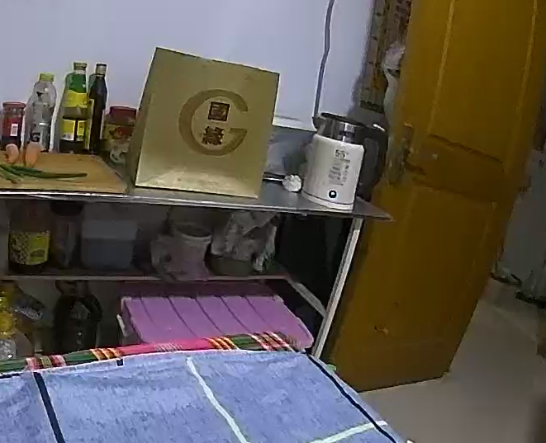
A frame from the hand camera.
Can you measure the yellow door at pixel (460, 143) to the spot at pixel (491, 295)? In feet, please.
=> 7.0 ft
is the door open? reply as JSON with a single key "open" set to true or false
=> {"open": true}
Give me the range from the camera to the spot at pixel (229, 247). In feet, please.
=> 5.1 ft
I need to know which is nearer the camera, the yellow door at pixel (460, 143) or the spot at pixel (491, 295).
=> the yellow door at pixel (460, 143)
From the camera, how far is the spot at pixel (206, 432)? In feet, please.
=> 1.4 ft
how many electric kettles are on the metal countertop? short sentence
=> There is one electric kettle on the countertop.
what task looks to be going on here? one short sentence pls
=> No task is clearly under way; the camera is just viewing a kitchen-type area with a cutting board and bottles.
